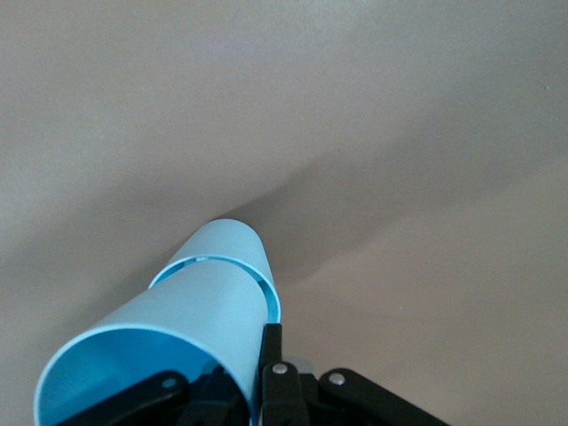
(1) I'm trying to figure out if the held cup at x=178, y=329 or the paler cup at x=238, y=242 is closer to the camera. Which?
Solution: the held cup
(2) Length of the straight line joining the held cup at x=178, y=329 and the paler cup at x=238, y=242? Answer in cm.
Solution: around 9.7 cm
(3) Find the depth of the surface at x=19, y=89. Answer in cm.
Solution: around 22.0 cm
(4) What distance is the surface at x=147, y=33 from the camera at? Answer in cm.
Solution: around 21.4 cm
(5) Nearer to camera: the surface at x=357, y=412, or the surface at x=184, y=27?
Solution: the surface at x=357, y=412
